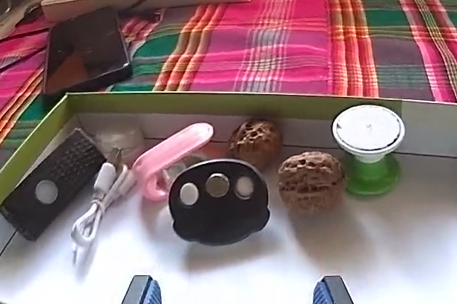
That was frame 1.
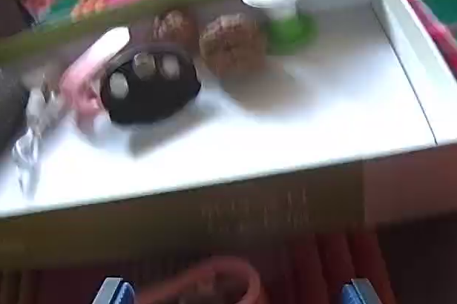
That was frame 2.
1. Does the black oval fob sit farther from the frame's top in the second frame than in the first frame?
no
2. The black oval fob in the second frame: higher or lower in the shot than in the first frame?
higher
